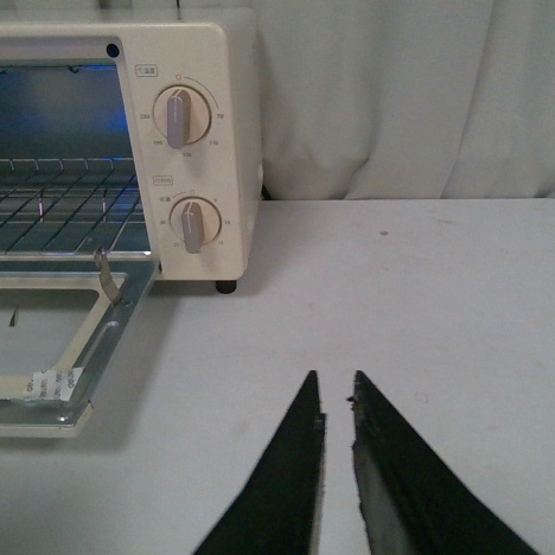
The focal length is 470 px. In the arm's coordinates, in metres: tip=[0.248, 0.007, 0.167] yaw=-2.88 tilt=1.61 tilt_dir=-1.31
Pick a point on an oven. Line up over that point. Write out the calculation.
Oven: at (231, 128)
Spot straight below the gripper: below the picture
Error right in the picture ≈ -0.045 m
Error up in the picture ≈ 0.235 m
Picture right, in the arm's axes = (cos(yaw), sin(yaw)) = (cos(-2.88), sin(-2.88)) = (-0.966, -0.259)
Picture up, in the arm's axes = (-sin(yaw), cos(yaw)) = (0.259, -0.966)
Move = error right × picture right + error up × picture up = -0.045 × (-0.966, -0.259) + 0.235 × (0.259, -0.966) = (0.104, -0.215) m
New position = tip + move = (0.248, 0.007) + (0.104, -0.215) = (0.352, -0.208) m
Length of the move = √(0.104² + (-0.215)²) = 0.239 m
Lined up to begin with (within 0.02 m)? 0.239 ≥ 0.02, so no
